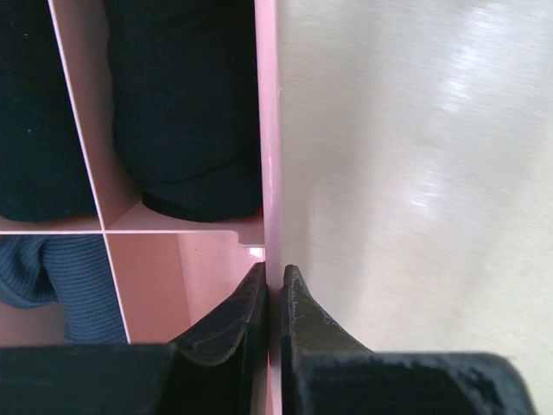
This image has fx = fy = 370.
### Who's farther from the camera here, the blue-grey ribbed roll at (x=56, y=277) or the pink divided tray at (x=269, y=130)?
The blue-grey ribbed roll, by depth.

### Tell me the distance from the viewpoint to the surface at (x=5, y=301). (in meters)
0.191 meters from the camera.

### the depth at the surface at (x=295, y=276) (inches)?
Around 4.9 inches.

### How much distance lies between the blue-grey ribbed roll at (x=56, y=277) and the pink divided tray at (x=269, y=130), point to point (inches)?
Looks like 5.7 inches.

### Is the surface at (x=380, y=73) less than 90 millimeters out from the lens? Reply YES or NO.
NO

